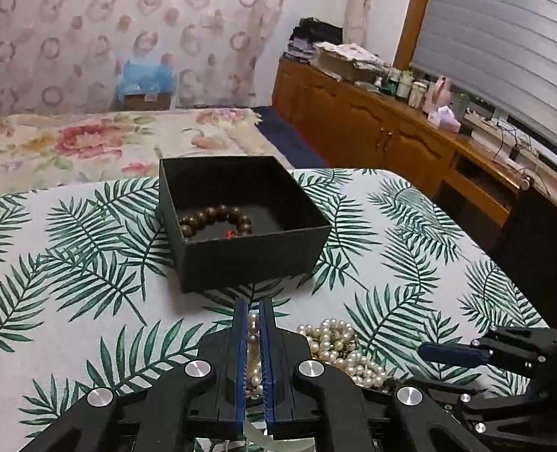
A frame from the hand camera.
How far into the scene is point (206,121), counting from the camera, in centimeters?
129.7 centimeters, roughly.
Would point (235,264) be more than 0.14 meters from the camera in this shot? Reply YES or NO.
YES
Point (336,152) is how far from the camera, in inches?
72.8 inches.
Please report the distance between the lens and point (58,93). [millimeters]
Looks like 1503 millimeters.
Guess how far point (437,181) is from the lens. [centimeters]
130.3 centimeters.
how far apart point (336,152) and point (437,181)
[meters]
approx 0.708 meters
